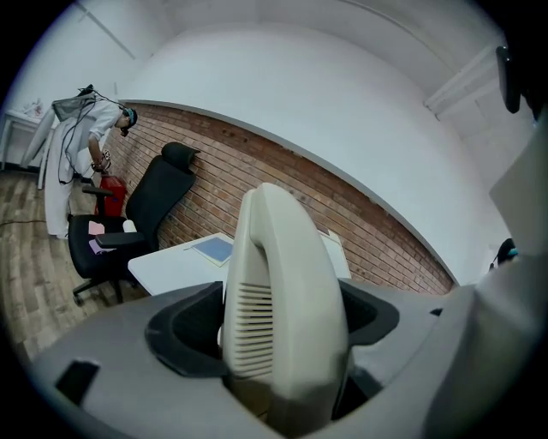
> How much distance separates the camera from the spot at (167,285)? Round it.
0.26 m
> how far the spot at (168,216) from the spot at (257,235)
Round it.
1.11 m
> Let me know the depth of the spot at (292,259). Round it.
0.08 m
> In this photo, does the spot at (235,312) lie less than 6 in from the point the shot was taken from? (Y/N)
Y
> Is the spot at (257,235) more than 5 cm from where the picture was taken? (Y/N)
Y
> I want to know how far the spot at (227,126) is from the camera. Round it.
0.82 m
